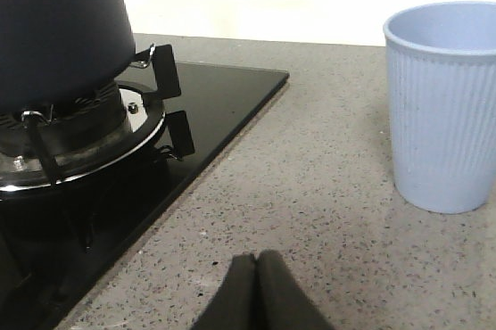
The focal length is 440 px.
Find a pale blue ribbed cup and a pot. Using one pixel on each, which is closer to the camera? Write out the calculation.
Pale blue ribbed cup: pixel (466, 59), depth ≈ 19.9 cm
Pot: pixel (52, 32), depth ≈ 28.5 cm
Depths: 19.9 < 28.5
Closer: pale blue ribbed cup
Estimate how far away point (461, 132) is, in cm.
22.4
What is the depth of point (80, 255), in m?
0.263
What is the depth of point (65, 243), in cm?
27.3
